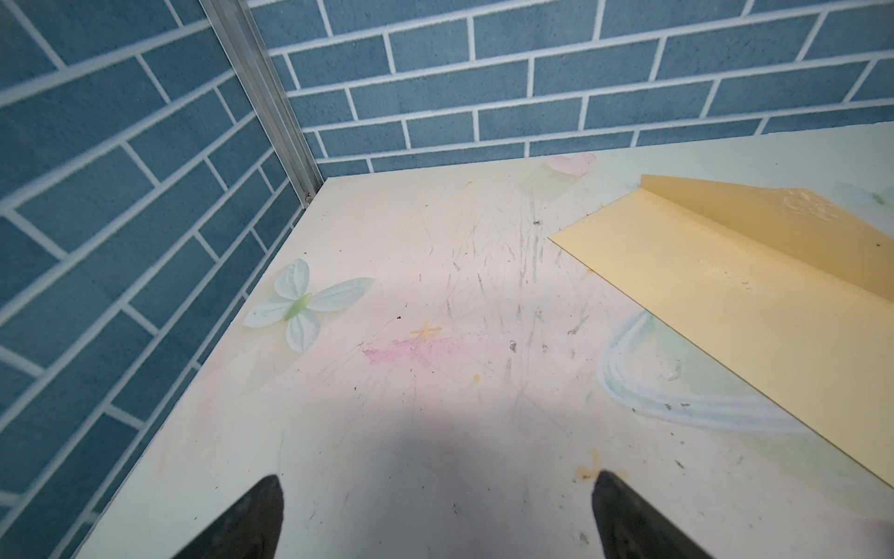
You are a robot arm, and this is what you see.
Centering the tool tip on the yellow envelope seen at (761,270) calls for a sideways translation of 0.238 meters to the right.
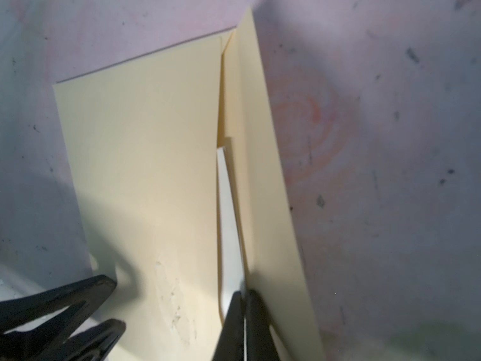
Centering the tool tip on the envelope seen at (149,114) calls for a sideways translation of 0.042 meters to the left.
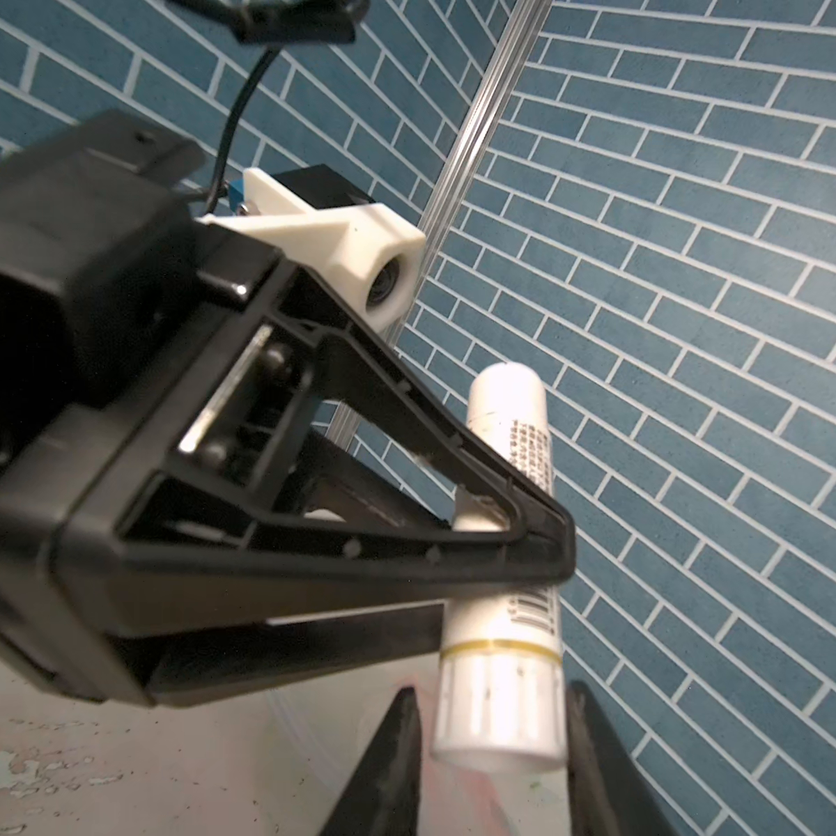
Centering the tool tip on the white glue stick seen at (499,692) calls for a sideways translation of 0.003 meters to the right.
